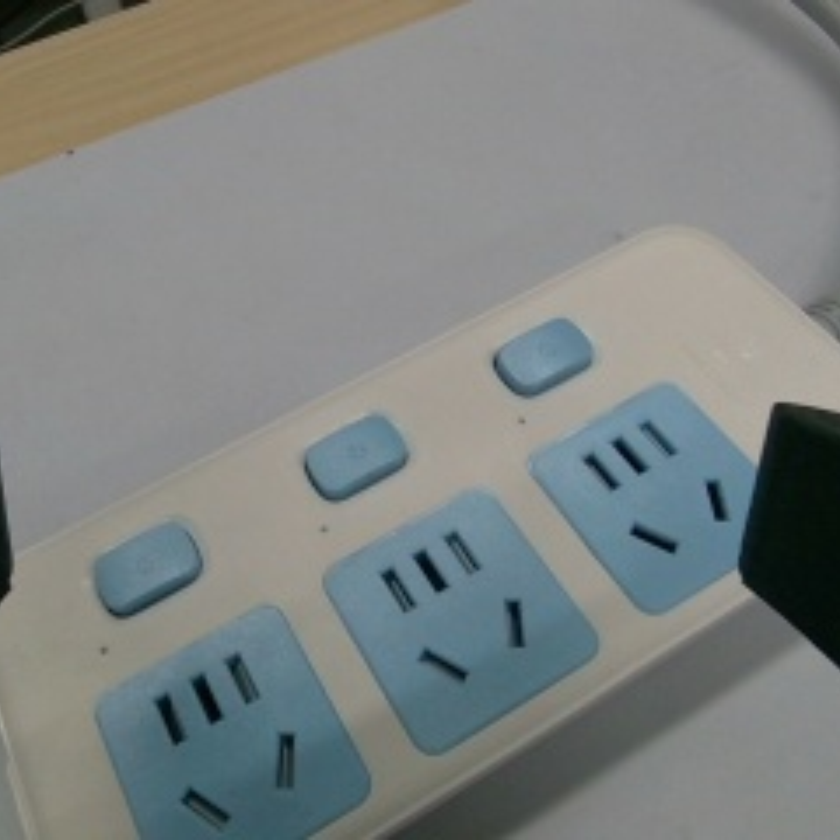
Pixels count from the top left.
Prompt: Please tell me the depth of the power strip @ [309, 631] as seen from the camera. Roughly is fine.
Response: About 13 cm from the camera.

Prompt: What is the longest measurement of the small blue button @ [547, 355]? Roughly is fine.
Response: Approximately 2 cm.

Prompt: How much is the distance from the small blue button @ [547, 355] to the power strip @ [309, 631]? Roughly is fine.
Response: The distance is about 7 cm.

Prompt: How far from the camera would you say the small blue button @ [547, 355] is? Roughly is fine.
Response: Its depth is about 15 cm.

